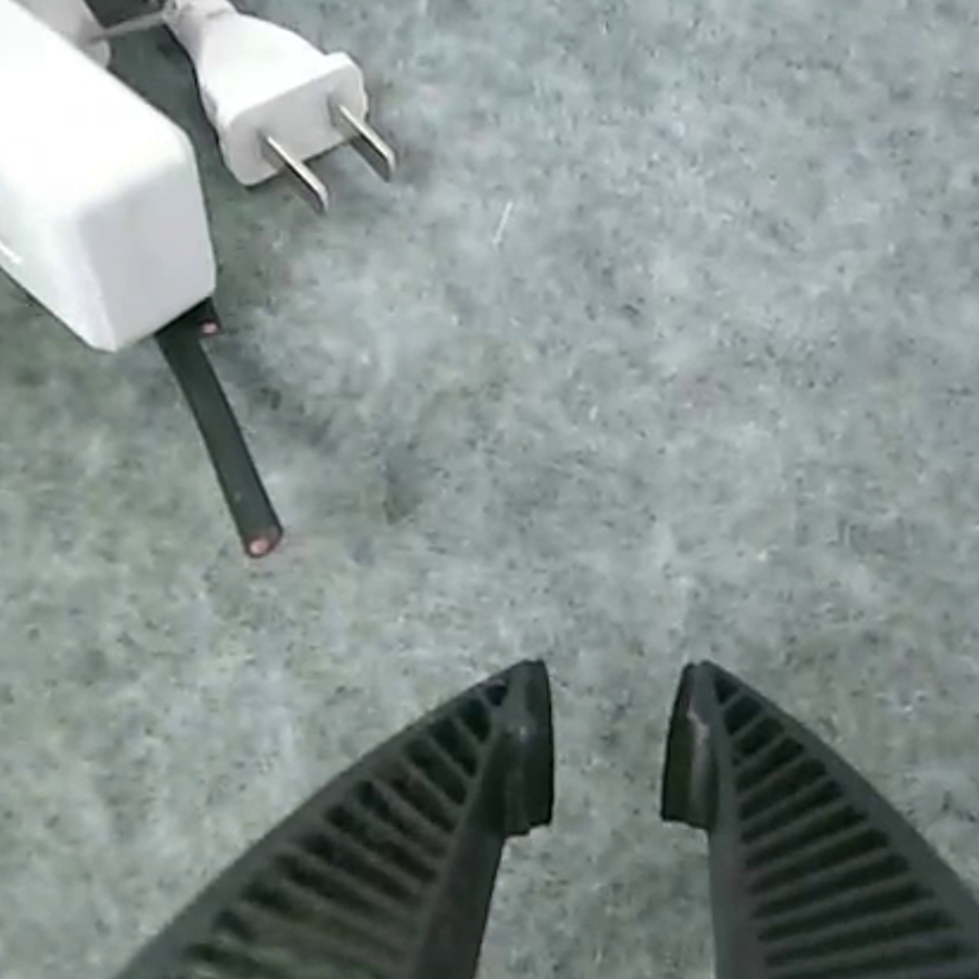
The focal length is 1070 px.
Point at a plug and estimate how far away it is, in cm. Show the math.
Pixel: (272, 86)
Edge pixels: (203, 101), (320, 47)
Size in the image = √((320 − 203)² + (101 − 47)²) = 129 px
Physical size ≈ 2.0 cm
Distance = focal length × physical size / size in the image = 1070 × 2.0 / 129 = 16.6 cm
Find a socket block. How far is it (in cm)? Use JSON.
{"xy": [24, 158], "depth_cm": 12.7}
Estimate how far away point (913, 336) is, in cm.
18.4
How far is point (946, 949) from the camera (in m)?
0.087
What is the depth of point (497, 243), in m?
0.180
